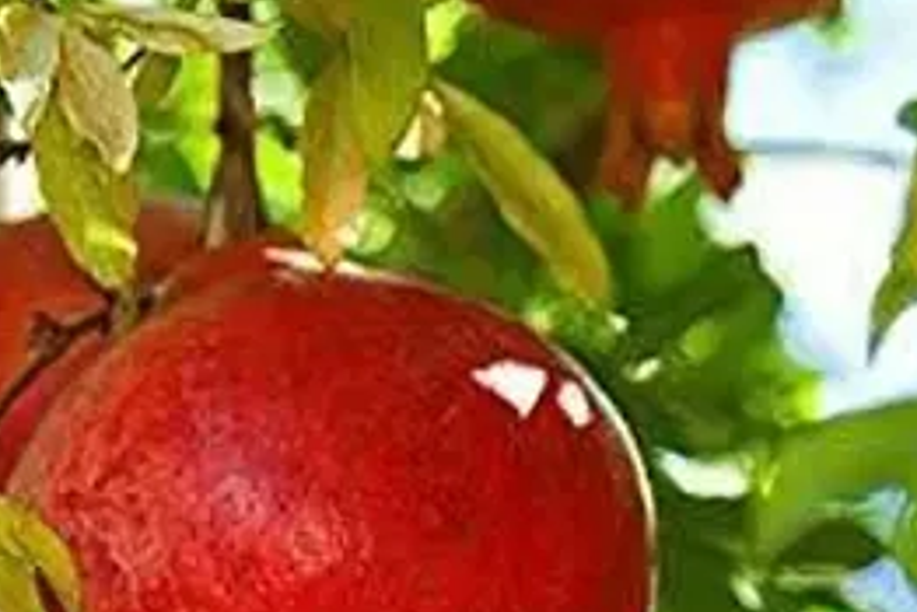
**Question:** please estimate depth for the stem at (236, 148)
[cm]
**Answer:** Looks like 118.3 centimeters.

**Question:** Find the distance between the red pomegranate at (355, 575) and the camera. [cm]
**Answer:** It's 101.3 centimeters away.

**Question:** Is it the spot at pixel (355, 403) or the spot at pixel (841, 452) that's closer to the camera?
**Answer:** I'd say the spot at pixel (841, 452).

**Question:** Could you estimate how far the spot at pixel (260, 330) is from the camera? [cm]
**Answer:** About 103.7 centimeters from the camera.

